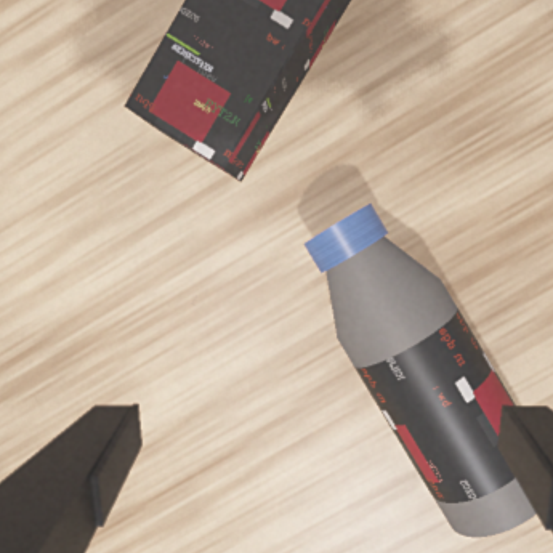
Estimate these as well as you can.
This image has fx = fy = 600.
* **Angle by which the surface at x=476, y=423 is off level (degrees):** 13
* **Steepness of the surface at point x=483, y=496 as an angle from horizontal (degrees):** 16
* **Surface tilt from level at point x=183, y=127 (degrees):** 0
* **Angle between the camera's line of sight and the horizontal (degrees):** 85
